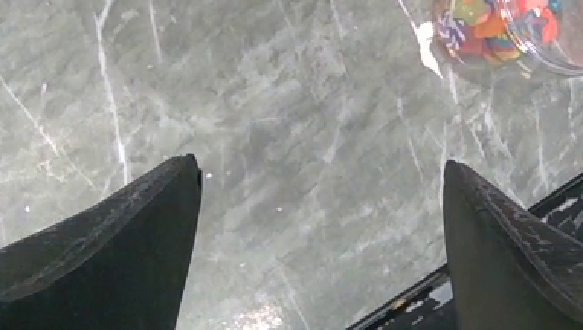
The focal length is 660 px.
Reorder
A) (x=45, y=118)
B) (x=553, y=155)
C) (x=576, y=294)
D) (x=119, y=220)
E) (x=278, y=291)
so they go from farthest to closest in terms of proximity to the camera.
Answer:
(x=553, y=155), (x=278, y=291), (x=45, y=118), (x=119, y=220), (x=576, y=294)

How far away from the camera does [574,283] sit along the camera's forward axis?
0.08 meters

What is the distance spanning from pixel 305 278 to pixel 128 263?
28.9cm

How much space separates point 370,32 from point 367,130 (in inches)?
2.31

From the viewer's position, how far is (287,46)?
0.38 metres

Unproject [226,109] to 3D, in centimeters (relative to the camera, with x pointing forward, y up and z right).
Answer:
(37.7, 3.2, -3.6)

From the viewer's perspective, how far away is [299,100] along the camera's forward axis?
383 millimetres

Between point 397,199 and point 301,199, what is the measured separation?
58 mm

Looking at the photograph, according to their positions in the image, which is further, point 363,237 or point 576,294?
point 363,237

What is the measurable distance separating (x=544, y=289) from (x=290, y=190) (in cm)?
30.9

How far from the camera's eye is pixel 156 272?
12.1 cm

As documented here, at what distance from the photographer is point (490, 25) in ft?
1.18

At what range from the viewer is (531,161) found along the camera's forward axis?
409 mm

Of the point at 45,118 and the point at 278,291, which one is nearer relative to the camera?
the point at 45,118

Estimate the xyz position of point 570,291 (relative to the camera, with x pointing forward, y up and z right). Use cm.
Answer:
(7.7, -1.5, 3.3)

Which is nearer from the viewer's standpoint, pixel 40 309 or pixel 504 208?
pixel 40 309

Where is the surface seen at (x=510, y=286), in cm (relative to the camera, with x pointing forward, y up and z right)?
(8.9, -1.6, 3.0)

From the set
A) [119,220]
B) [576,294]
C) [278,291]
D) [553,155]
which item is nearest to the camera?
[576,294]

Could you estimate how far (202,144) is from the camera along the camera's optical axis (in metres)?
0.38

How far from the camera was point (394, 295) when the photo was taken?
39.8 cm

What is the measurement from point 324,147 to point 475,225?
276mm

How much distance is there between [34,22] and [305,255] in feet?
0.65

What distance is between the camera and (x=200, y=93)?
37.3cm
